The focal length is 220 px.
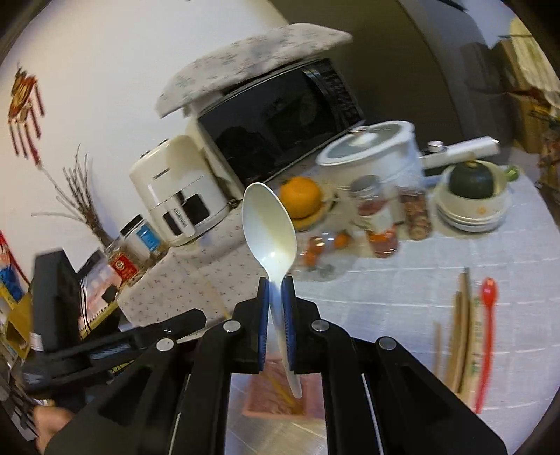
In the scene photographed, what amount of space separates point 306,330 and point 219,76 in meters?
0.555

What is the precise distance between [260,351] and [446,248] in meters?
0.374

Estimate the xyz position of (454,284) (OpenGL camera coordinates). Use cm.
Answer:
(27.0, -8.0, -23.4)

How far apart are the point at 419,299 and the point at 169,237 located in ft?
2.106

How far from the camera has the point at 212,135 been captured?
47.7cm

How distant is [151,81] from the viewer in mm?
608

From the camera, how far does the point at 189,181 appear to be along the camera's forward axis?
55.4 centimetres

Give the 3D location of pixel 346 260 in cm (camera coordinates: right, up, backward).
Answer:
(14.5, -5.9, -42.4)

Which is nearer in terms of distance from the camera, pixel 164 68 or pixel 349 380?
pixel 349 380

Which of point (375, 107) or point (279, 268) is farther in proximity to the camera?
point (375, 107)

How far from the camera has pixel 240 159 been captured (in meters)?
0.517

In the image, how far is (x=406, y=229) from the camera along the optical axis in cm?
38.6

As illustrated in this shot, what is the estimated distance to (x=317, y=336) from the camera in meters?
0.076

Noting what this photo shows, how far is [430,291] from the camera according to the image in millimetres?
257

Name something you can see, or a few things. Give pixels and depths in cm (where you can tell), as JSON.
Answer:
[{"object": "small red plastic spoon", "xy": [489, 336]}, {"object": "white plastic spoon", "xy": [270, 224], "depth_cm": 13.1}]

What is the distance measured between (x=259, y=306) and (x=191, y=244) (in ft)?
1.821

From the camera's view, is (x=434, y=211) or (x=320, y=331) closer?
(x=320, y=331)

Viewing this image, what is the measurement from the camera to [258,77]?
467mm
